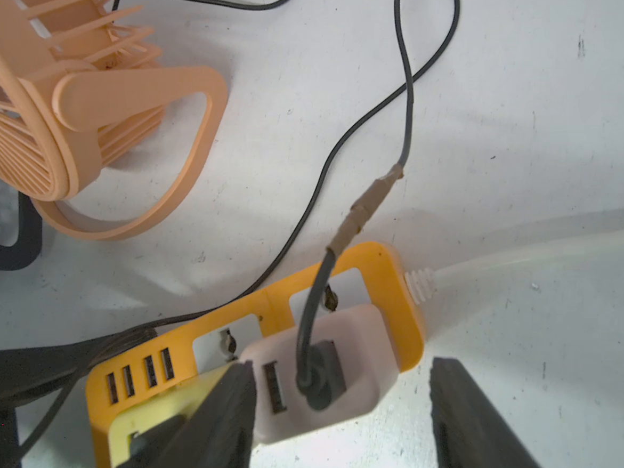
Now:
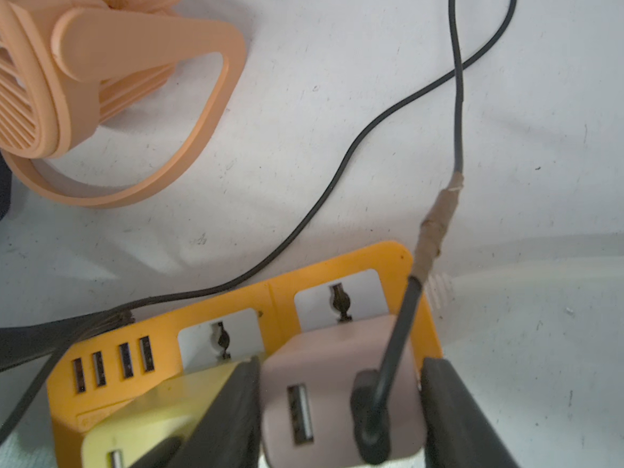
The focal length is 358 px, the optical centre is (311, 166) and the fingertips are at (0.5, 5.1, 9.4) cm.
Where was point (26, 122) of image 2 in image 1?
[43, 171]
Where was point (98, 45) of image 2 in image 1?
[90, 100]
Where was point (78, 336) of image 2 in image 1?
[107, 351]
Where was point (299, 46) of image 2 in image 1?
[273, 77]
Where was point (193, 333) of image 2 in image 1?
[205, 342]
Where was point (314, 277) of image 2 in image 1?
[305, 281]
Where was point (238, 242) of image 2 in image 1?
[233, 257]
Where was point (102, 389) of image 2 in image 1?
[132, 398]
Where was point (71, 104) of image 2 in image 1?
[73, 151]
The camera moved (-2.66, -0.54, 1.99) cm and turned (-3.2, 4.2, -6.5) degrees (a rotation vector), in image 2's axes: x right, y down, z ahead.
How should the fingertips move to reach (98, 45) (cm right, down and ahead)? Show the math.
In image 1: (90, 100)
Lens distortion: small
With the camera's turn undone = (90, 100) rotated by (3.2, -4.2, 6.5) degrees = (59, 47)
Shift in x = 59 - 98 = -39 px
Pixels from centre = 59 - 311 = -252 px
Depth = (focal length * move right - pixels from centre * move ahead) / shift = (358 * (-2.66) - (-252) * 1.99) / (-39) = (-952.28 - (-501.48)) / (-39) = -450.8 / (-39) = 11.6 cm
Right of the camera ~ -7.0 cm
Down from the camera ~ -3.7 cm
From the fingertips = (right, down, depth) - fingertips = (-7.0, -3.7, 11.6) - (0.5, 5.1, 9.4) = (-7.5, -8.8, 2.2) cm
Would closing now pinch that exact spot? no
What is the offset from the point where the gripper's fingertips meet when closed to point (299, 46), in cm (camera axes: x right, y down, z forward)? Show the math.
In image 1: (273, 77)
Lens distortion: small
With the camera's turn undone = (273, 77) rotated by (3.2, -4.2, 6.5) degrees = (257, 49)
Shift in x = 257 - 299 = -42 px
Pixels from centre = 257 - 311 = -54 px
Depth = (focal length * move right - pixels from centre * move ahead) / shift = (358 * (-2.66) - (-54) * 1.99) / (-42) = (-952.28 - (-107.46)) / (-42) = -844.82 / (-42) = 20.1 cm
Right of the camera ~ -0.7 cm
Down from the camera ~ -6.3 cm
From the fingertips = (right, down, depth) - fingertips = (-0.7, -6.3, 20.1) - (0.5, 5.1, 9.4) = (-1.2, -11.4, 10.7) cm
Would closing now pinch that exact spot? no
